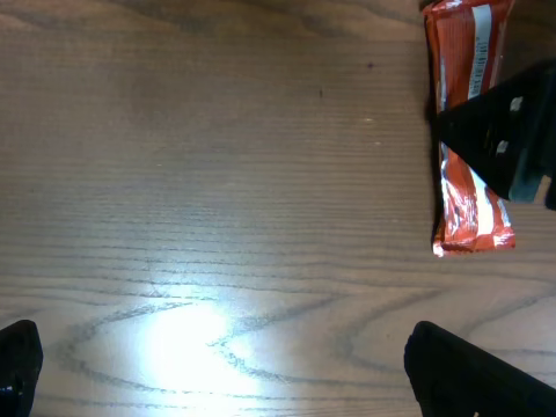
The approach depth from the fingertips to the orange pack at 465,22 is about 207 millimeters.
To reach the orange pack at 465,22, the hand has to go right.
